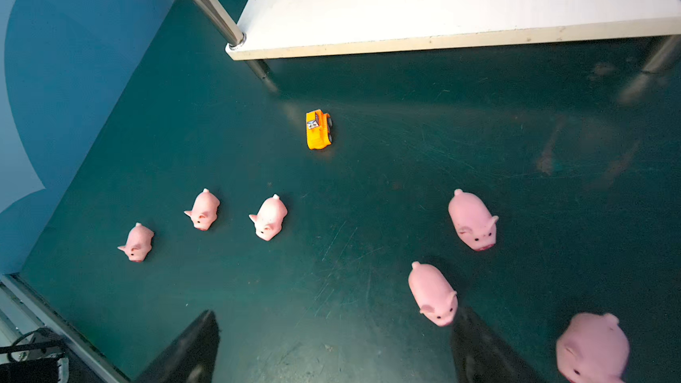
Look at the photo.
With x counting up from the image's left edge, would assigning the small pink plastic pig near (593, 345)'s x to the corner pig near (203, 215) by mistake give an x that is too small or too large?
1) too small
2) too large
2
Approaching the small pink plastic pig near (593, 345) to sweep it apart from the corner pig near (203, 215): come at it from the right or left, in camera terms?
1) right
2) left
2
If a depth image from this camera shows near things brighter, would the corner pig near (203, 215) appear brighter than the small pink plastic pig near (593, 345)?
1) yes
2) no
2
